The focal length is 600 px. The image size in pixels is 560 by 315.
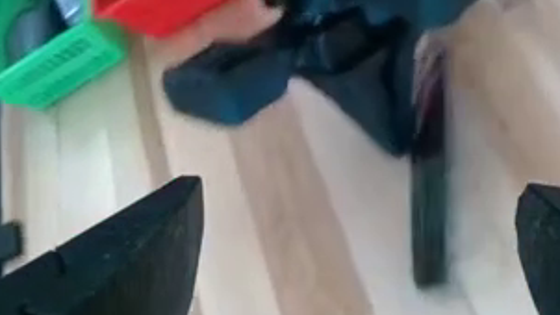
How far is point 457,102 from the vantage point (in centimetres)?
31.3

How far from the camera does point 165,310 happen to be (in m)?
0.090

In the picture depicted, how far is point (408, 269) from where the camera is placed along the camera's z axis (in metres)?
0.294

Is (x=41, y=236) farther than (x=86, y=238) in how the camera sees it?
Yes

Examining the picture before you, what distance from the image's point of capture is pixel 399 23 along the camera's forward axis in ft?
0.881

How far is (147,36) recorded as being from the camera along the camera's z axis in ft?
1.471

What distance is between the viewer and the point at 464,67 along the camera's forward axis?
0.319 metres

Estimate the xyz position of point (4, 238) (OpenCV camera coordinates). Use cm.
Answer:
(-18.8, 5.4, 42.4)

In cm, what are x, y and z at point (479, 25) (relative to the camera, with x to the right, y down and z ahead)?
(11.1, -7.4, 32.4)

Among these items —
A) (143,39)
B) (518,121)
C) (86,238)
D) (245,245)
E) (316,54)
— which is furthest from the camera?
(143,39)

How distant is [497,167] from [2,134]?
1.240 ft

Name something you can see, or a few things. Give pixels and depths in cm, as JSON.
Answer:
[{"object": "table", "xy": [525, 134], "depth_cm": 29.1}]

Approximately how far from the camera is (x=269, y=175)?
352mm

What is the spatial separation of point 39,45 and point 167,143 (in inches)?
5.30

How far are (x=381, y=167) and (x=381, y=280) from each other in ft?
0.193

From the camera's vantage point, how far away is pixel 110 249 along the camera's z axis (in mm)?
77

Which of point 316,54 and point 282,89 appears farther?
point 316,54

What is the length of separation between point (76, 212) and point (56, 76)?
10.2cm
